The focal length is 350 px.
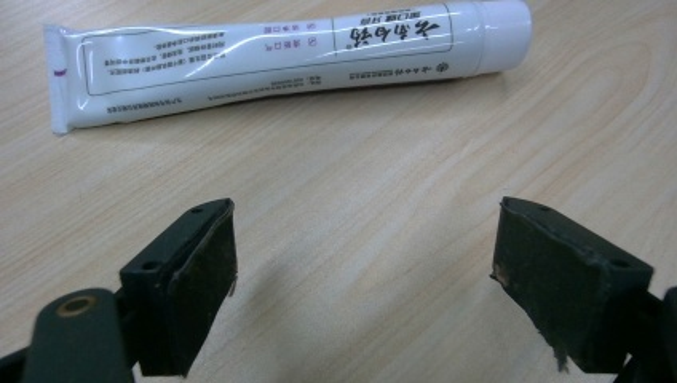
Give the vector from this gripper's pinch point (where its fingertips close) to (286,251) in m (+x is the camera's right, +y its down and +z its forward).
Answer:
(-0.028, 0.013, 0.007)

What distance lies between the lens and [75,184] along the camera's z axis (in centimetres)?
13.6

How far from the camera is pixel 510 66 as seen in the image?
0.470 ft

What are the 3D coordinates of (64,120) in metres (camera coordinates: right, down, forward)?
(-0.118, -0.031, 0.147)

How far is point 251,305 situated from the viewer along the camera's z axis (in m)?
0.112

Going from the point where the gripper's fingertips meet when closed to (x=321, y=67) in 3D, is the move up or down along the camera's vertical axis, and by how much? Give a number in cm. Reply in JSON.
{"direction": "up", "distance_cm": 5.6}

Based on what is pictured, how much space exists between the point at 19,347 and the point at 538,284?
0.141 m

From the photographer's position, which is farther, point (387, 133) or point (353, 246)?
point (387, 133)

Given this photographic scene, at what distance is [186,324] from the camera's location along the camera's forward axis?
2.62 inches

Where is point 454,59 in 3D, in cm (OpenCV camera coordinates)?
(4.6, -5.2, 13.7)

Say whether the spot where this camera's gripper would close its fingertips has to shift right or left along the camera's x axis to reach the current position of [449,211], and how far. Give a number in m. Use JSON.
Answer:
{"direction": "right", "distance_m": 0.031}

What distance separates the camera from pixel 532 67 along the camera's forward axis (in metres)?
0.158

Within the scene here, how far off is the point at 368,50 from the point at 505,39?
0.054 m

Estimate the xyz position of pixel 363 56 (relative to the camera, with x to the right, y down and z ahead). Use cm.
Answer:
(1.0, -5.3, 13.4)

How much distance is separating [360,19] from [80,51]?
117 mm

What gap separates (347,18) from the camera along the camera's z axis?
5.36 inches

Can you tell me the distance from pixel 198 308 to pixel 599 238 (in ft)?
0.268

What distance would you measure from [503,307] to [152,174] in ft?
0.447

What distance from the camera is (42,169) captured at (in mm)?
139

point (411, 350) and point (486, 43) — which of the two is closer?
point (411, 350)

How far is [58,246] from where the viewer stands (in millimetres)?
124

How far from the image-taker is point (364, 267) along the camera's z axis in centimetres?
11.7

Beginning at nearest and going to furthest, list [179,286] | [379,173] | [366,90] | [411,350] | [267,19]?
[179,286]
[411,350]
[379,173]
[366,90]
[267,19]

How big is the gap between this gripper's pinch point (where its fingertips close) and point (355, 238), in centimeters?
1.3

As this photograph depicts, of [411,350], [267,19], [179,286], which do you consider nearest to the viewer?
[179,286]

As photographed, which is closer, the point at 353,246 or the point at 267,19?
the point at 353,246

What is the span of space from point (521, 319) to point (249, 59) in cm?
13.3
